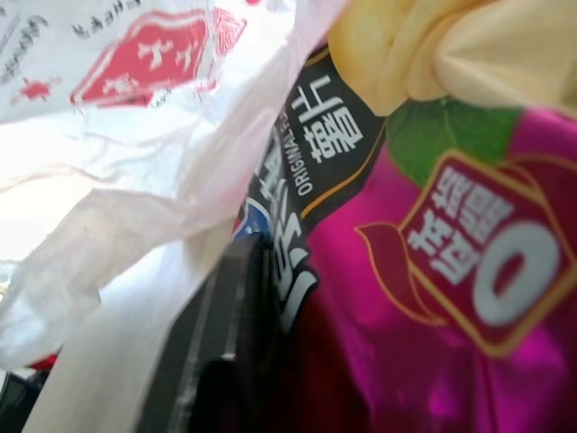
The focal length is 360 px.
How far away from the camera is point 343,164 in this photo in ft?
0.259

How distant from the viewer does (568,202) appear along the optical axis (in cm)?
5.3

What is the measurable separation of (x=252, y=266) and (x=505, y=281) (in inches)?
1.74

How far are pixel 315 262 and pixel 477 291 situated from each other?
0.029 m

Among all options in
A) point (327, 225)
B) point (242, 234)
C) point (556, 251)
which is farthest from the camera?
point (242, 234)

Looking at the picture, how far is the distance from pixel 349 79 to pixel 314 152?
0.019 meters

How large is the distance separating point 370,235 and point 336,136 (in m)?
0.027

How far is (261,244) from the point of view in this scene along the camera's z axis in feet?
0.268

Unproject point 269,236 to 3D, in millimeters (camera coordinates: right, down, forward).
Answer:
(-4, 5, 88)

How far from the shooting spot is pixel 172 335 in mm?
64

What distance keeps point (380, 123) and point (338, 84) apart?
0.065 ft

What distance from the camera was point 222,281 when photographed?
0.068 m

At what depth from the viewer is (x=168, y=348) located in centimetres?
6.2

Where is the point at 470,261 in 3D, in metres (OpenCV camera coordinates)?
(0.032, 0.008, 0.061)

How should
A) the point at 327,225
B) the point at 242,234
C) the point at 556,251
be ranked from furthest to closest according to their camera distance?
the point at 242,234 → the point at 327,225 → the point at 556,251

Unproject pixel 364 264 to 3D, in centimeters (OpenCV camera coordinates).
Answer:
(1.5, 0.9, 6.7)

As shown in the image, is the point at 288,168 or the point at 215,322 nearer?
the point at 215,322

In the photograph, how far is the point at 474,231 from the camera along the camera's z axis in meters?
0.062

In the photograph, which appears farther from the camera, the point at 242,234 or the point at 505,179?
the point at 242,234

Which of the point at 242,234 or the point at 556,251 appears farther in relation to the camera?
the point at 242,234

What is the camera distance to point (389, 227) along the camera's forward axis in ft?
0.222

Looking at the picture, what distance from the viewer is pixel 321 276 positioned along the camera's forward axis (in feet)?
0.229

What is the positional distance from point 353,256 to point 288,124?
4.7cm
